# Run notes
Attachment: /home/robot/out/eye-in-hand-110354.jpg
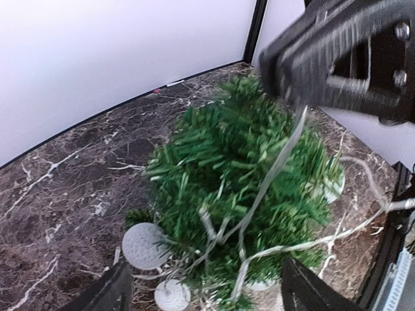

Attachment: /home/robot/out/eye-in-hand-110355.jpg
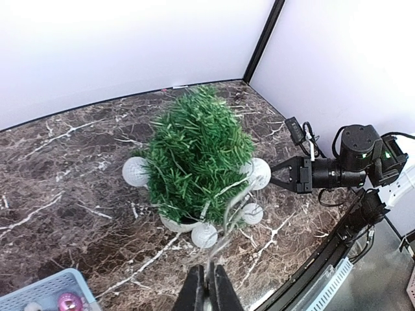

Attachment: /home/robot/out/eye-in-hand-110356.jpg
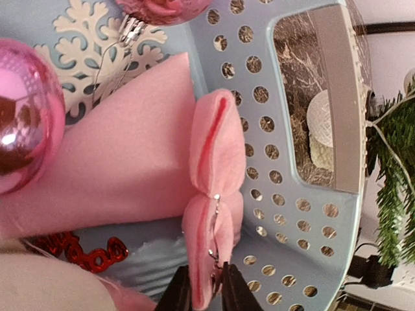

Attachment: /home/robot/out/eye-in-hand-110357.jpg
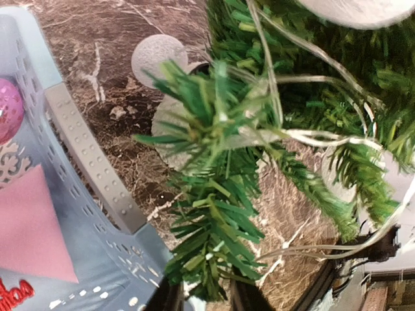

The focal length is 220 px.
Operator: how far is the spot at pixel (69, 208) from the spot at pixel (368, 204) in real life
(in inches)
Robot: 7.4 inches
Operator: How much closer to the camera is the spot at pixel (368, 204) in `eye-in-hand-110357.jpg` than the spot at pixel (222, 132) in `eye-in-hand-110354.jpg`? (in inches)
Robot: 2.5 inches
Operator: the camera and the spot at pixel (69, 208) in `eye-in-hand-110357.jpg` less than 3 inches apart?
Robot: no
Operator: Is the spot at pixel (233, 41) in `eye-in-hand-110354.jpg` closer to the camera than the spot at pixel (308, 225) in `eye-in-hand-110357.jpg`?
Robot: no
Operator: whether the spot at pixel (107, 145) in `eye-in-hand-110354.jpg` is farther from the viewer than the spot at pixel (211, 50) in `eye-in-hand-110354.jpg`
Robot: no
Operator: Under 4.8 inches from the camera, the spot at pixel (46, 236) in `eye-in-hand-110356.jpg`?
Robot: yes
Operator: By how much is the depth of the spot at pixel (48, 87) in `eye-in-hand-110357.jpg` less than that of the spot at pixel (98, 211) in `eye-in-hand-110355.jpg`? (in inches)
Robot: 13.7 inches
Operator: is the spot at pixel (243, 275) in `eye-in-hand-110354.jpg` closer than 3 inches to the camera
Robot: no
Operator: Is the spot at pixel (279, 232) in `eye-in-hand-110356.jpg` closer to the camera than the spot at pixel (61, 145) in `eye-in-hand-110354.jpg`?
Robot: yes
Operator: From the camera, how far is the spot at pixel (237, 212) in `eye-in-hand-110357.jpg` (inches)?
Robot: 3.7 inches
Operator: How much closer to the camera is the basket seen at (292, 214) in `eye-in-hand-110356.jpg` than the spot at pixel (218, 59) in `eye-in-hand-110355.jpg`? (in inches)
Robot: 29.1 inches
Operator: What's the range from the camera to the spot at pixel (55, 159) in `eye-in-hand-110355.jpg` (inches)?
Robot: 18.8 inches
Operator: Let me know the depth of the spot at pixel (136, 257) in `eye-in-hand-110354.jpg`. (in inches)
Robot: 7.6 inches
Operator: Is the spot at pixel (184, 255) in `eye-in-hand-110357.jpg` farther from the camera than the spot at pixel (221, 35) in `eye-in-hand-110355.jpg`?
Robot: no
